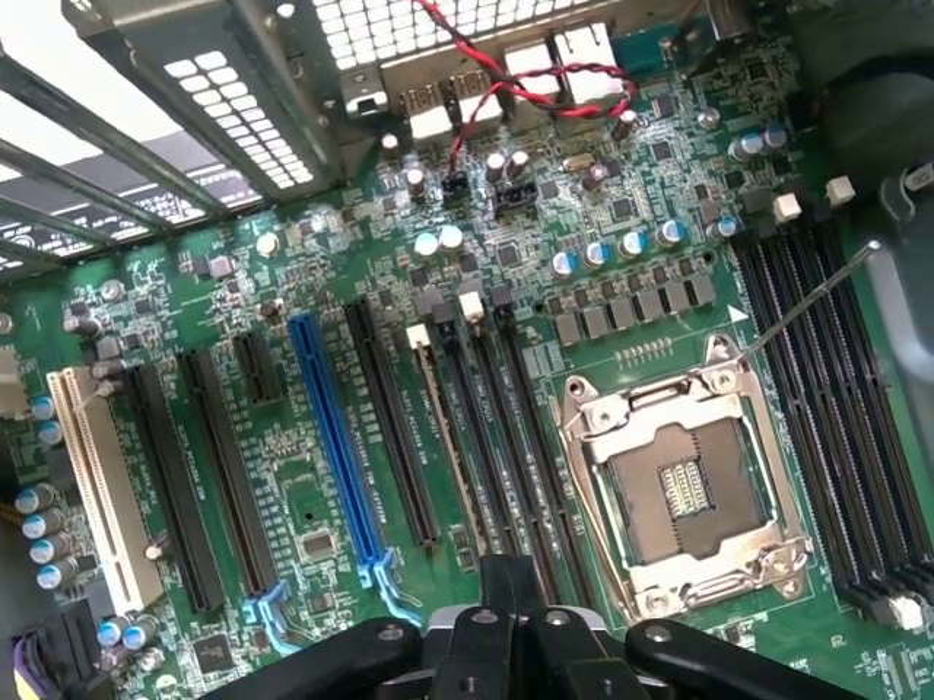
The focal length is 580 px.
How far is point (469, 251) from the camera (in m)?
0.212
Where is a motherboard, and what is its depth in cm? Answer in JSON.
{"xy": [283, 416], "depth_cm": 20.9}
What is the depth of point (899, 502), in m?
0.211
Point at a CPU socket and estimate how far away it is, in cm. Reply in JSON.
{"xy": [679, 470], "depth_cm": 21.2}
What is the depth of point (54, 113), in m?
0.121
